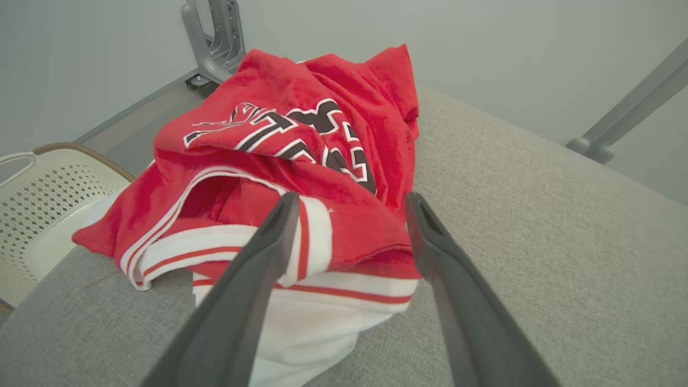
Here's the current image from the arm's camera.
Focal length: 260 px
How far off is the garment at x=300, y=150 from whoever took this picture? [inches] Roughly 6.1 inches
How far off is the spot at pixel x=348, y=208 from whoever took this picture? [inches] Roughly 4.9 inches
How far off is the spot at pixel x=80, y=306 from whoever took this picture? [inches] Roughly 6.5 inches
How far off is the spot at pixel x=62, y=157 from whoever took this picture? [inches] Roughly 15.8 inches
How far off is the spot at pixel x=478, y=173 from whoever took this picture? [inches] Roughly 10.5 inches
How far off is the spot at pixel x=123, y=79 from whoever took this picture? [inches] Roughly 22.9 inches
